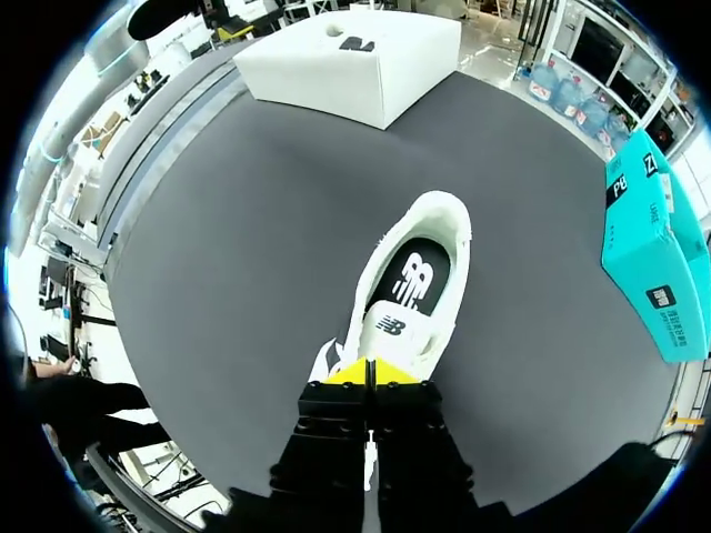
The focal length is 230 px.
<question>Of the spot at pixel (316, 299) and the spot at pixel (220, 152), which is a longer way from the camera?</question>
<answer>The spot at pixel (220, 152)</answer>
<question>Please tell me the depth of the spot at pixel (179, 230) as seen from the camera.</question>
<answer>32.3 cm</answer>
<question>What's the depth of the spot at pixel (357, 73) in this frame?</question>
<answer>22.6 cm</answer>
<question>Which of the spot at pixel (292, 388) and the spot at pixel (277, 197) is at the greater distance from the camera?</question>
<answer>The spot at pixel (277, 197)</answer>
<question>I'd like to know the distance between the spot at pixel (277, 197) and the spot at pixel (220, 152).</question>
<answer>22.7 cm</answer>
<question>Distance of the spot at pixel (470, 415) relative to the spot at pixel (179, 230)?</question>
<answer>54.5 cm</answer>
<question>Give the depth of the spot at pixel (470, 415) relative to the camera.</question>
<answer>21.4 cm</answer>
